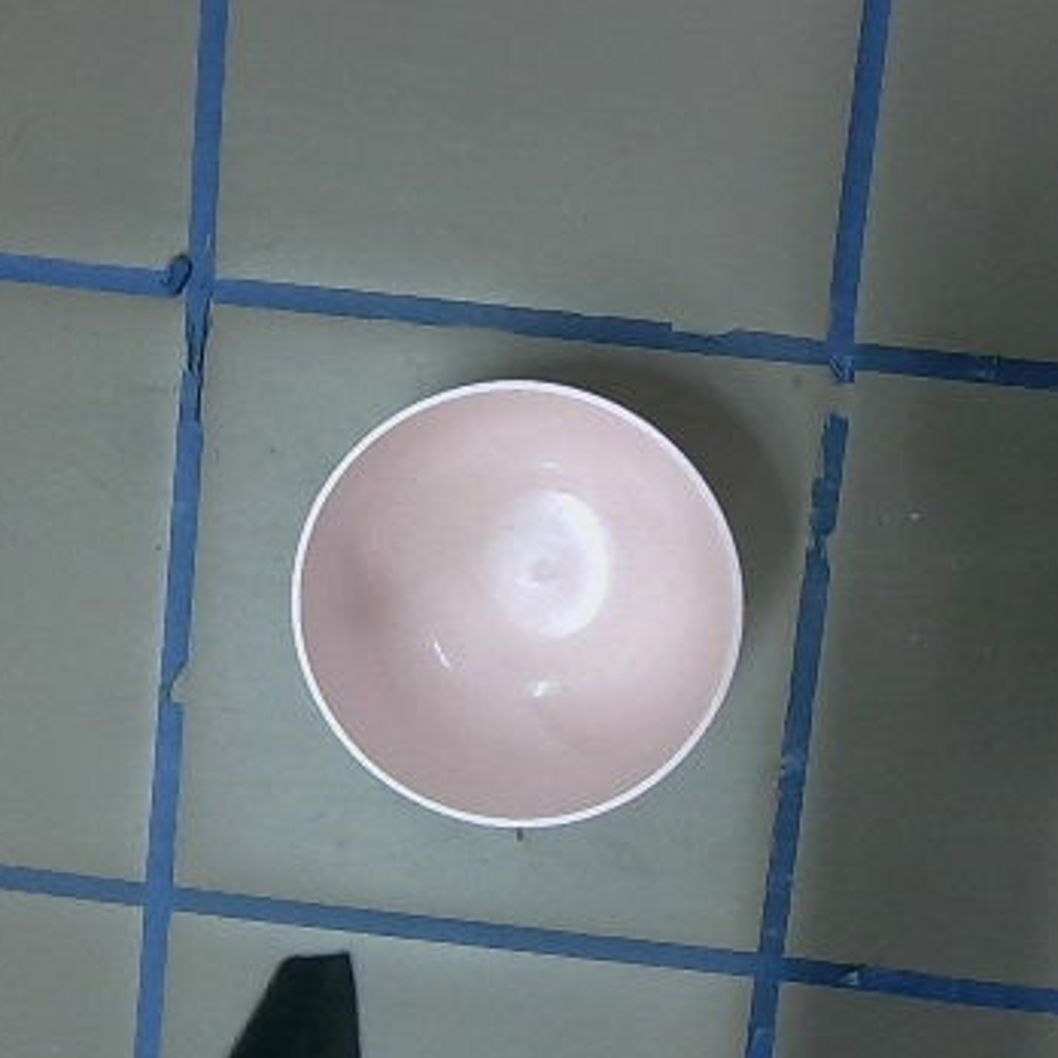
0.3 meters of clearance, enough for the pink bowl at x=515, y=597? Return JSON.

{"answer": true}

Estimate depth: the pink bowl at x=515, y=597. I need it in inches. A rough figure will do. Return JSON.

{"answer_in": 21}

